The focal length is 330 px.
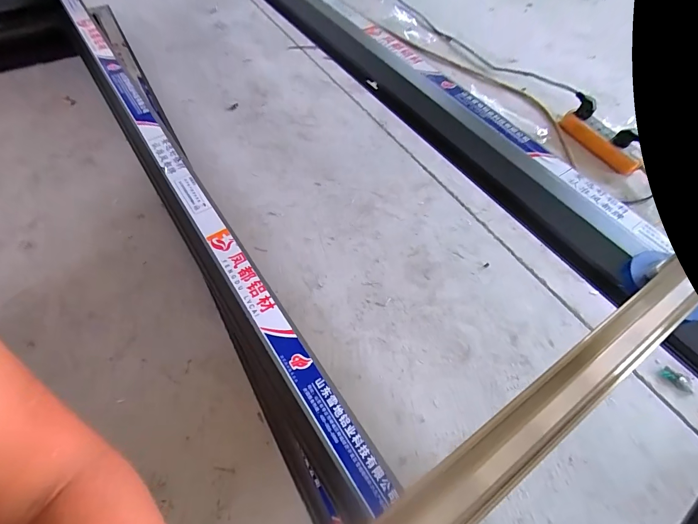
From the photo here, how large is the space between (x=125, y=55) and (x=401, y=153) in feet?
2.08

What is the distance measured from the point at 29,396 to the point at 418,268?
0.47m

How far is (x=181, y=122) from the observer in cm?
79.9

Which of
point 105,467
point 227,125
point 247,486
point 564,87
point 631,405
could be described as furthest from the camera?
point 564,87

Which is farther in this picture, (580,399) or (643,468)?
(643,468)

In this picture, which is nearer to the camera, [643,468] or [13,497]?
[13,497]

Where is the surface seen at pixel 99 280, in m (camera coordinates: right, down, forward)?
(-0.392, 0.030, 0.521)

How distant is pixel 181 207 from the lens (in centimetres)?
44.7

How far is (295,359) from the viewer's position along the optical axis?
334 millimetres

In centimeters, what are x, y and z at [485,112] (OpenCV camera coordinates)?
(18.7, -20.5, 45.3)

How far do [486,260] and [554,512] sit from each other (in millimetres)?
341

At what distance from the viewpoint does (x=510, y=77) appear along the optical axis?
0.84m

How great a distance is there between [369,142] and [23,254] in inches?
25.58

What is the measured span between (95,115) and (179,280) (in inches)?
19.07

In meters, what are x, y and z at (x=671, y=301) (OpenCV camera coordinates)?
(0.249, 0.030, 0.256)

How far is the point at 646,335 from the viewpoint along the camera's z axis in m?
0.24

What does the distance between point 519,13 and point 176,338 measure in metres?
1.36

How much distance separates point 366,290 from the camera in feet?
1.72

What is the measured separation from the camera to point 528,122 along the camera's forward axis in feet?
2.49

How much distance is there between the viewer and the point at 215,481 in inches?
15.42

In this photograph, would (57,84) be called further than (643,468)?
Yes

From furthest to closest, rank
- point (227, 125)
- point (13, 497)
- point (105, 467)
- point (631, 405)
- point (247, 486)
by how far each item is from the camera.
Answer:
1. point (227, 125)
2. point (631, 405)
3. point (247, 486)
4. point (105, 467)
5. point (13, 497)

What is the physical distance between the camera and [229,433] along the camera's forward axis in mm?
414
